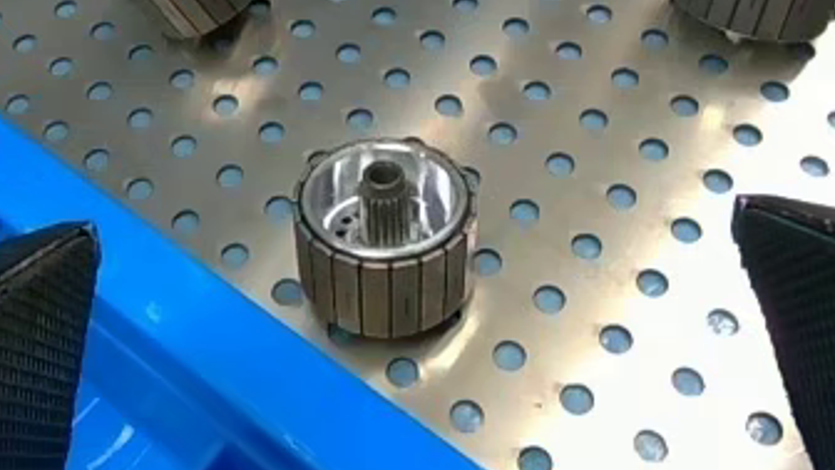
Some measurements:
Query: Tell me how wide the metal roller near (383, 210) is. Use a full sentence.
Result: The span of the metal roller near (383, 210) from edge to edge is 0.035 metres.
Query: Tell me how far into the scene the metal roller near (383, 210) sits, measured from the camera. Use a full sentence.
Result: In this image, the depth of the metal roller near (383, 210) is roughly 0.199 metres.
